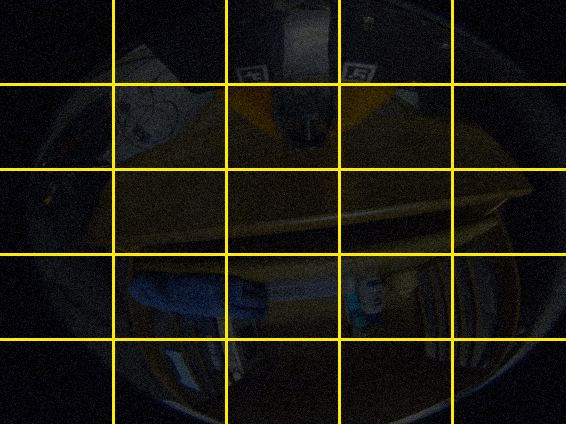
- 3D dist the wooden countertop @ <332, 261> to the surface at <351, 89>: 162mm.
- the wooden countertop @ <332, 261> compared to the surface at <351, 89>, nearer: The surface at <351, 89>.
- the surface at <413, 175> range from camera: 111mm.
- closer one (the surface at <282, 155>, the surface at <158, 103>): The surface at <282, 155>.
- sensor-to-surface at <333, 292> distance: 315mm.
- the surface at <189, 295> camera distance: 174mm.
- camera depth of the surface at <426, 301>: 340mm.
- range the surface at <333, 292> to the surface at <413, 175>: 286mm.
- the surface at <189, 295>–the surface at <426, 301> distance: 518mm.
